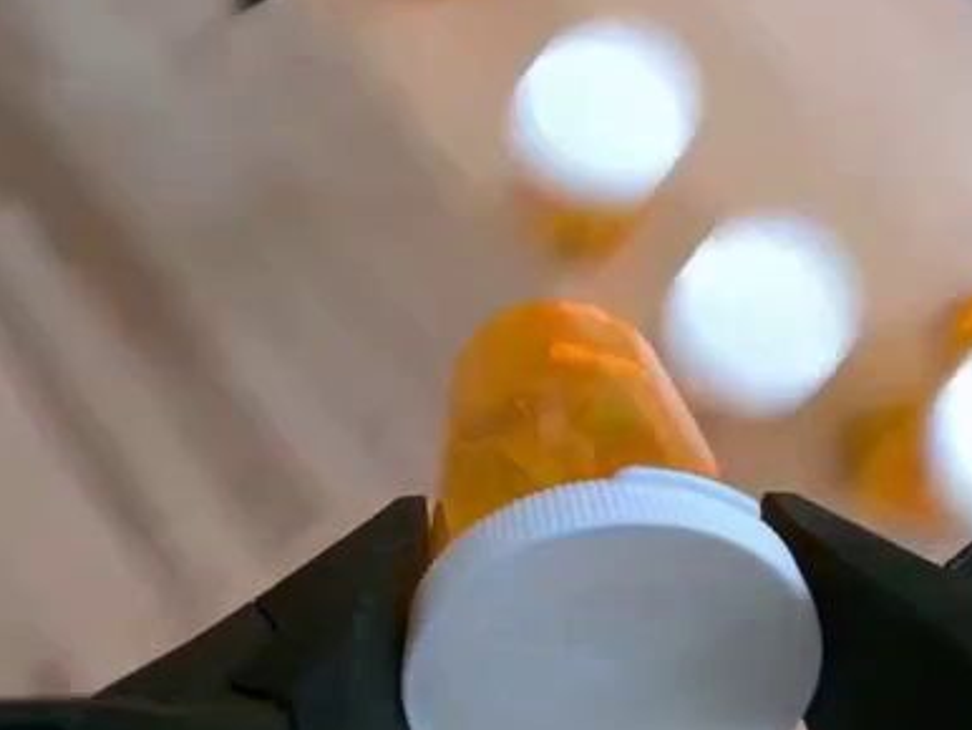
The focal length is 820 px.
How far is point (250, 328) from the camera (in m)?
0.41
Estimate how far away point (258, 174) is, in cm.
42.0
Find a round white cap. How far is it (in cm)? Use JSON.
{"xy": [761, 303], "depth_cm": 19.5}
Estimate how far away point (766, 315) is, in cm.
19.5
